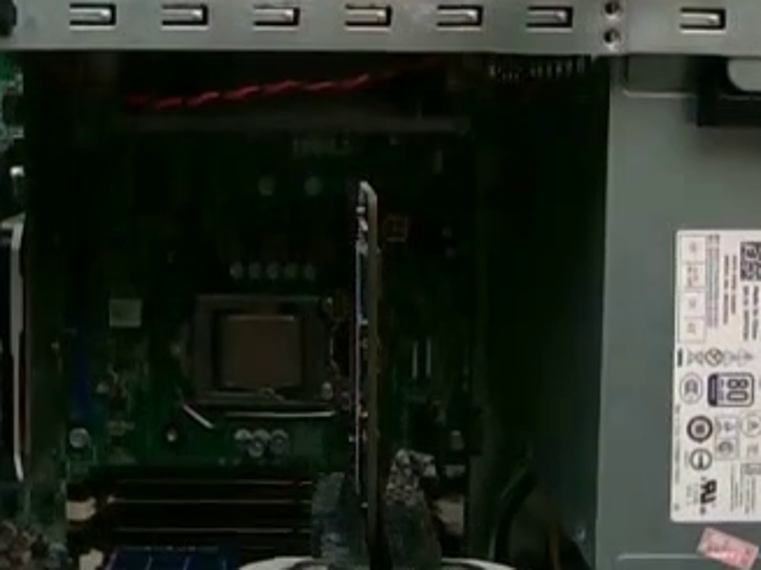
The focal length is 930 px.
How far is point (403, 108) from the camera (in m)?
0.379
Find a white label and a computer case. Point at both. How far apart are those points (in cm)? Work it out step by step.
White label: at (755, 368), depth ≈ 24.1 cm
Computer case: at (264, 12), depth ≈ 22.1 cm
Difference across the image ≈ 15.7 cm
Depth difference = 24.1 - 22.1 = 2.0 cm
Total distance = √(difference across the image² + depth difference²) = √(15.7² + 2.0²) = 15.8 cm
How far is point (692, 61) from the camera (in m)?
0.235
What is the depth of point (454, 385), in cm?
38.5
